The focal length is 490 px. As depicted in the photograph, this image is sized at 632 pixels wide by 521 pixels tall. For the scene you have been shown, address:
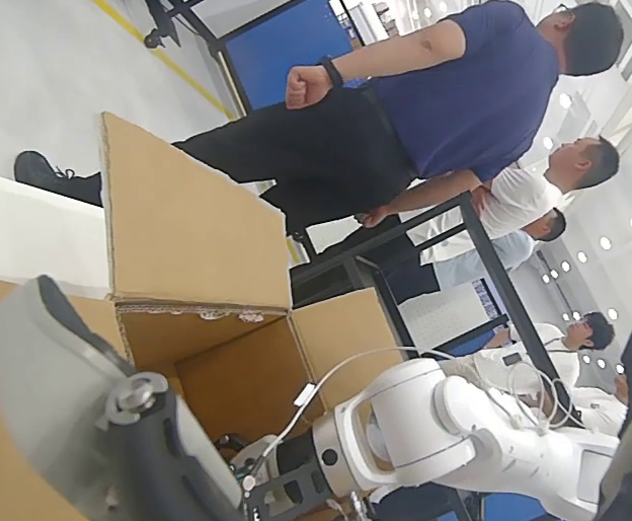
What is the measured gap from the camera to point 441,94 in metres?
1.271

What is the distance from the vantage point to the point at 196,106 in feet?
9.826

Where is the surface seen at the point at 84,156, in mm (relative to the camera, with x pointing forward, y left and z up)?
(1776, 762, 347)

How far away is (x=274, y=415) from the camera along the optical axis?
57.4 centimetres

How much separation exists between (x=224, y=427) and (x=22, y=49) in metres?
1.638

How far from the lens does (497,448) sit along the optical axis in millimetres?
418

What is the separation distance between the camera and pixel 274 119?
1343mm

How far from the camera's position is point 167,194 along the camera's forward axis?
37.1 cm

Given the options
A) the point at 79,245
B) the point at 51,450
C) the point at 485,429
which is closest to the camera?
the point at 51,450

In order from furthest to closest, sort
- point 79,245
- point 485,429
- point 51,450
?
point 79,245, point 485,429, point 51,450

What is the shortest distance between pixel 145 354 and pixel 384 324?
0.899ft

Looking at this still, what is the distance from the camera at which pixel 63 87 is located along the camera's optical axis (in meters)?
1.833

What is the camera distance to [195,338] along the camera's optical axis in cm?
54.8

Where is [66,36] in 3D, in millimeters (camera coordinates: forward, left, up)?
(1989, 932, 840)

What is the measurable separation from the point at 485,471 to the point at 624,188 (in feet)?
22.691

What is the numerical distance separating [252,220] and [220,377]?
0.206 meters

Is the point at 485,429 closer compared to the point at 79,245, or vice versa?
the point at 485,429

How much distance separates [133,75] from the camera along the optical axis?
2.403 metres

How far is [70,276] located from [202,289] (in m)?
0.212

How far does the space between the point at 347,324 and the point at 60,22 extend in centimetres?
195.9

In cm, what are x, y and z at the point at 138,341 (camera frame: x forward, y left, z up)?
(48.9, 16.2, -7.5)

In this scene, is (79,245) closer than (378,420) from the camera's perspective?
No
